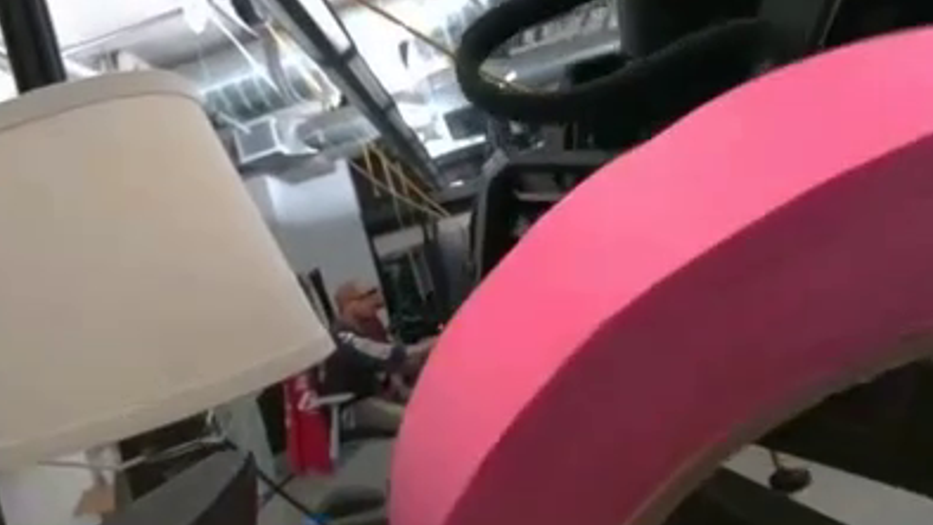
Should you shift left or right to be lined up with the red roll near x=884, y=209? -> Right
